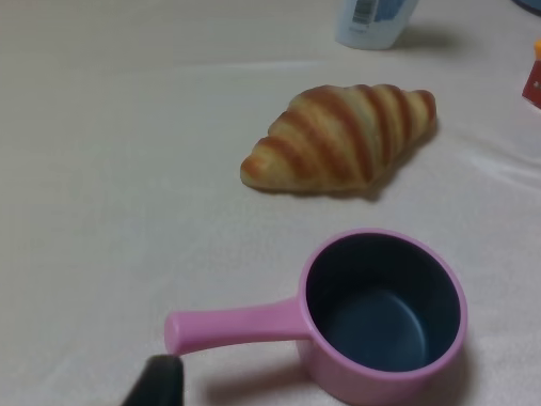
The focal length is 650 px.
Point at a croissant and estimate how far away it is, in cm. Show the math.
Position in the image: (338, 138)
Edges: (337, 86), (339, 190)
Size in the image = sqrt((339 - 337)**2 + (190 - 86)**2) = 104 px
Physical size ~ 6.7 cm
Distance from the camera = focal length * physical size / size in the image = 650 * 6.7 / 104 = 41.9 cm
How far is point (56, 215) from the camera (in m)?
0.415
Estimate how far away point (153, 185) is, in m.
0.431
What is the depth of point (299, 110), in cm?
41.7
